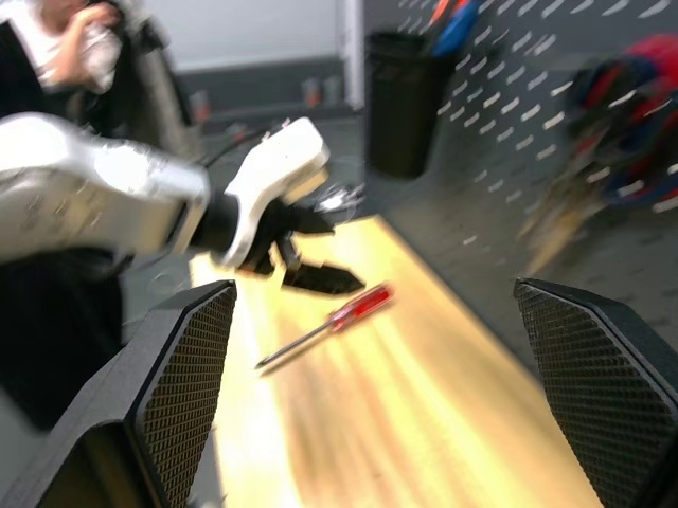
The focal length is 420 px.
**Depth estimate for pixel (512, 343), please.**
about 39 cm

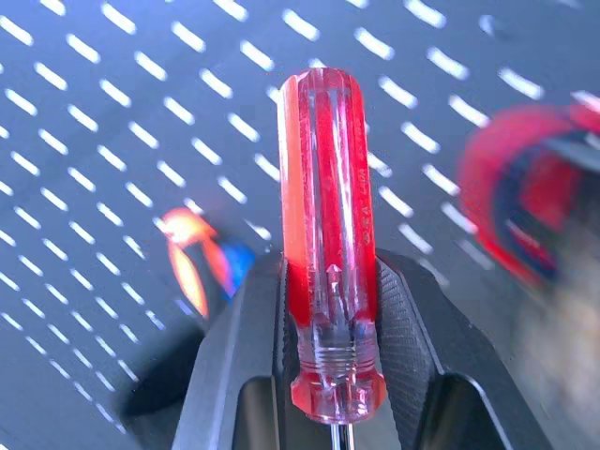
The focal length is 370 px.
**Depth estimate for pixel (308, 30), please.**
about 15 cm

